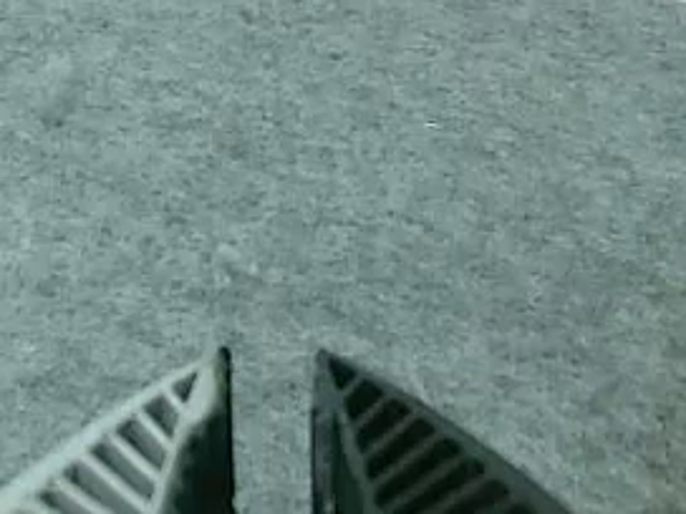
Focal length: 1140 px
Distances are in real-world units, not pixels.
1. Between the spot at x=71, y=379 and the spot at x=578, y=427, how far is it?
14.6 centimeters
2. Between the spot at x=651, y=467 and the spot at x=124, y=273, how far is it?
16.6 centimeters
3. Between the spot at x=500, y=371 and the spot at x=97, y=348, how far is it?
11.9 centimeters
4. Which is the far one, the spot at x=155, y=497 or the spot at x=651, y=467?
The spot at x=651, y=467
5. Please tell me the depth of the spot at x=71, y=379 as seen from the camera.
32.0 centimeters
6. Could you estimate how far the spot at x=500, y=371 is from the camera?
34.4 centimeters
